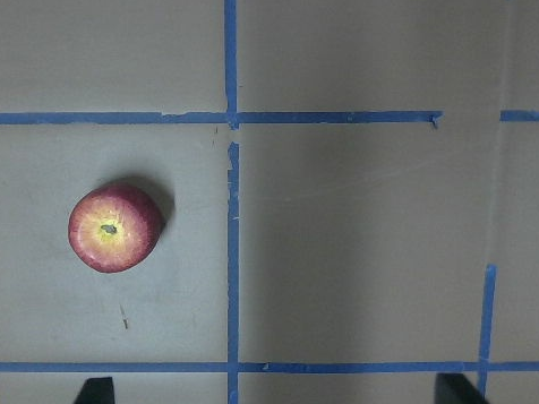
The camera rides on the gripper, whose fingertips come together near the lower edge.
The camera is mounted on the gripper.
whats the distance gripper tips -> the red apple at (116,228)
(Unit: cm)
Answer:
Roughly 28.2cm
